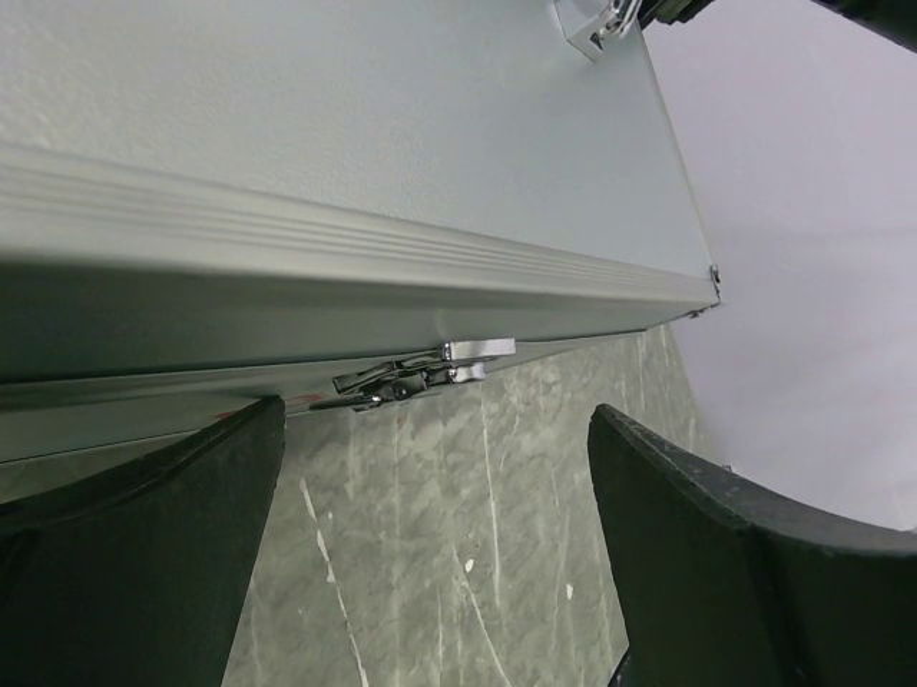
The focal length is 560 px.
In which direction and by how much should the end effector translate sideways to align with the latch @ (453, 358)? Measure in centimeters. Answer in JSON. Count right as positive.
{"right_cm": 0.5}
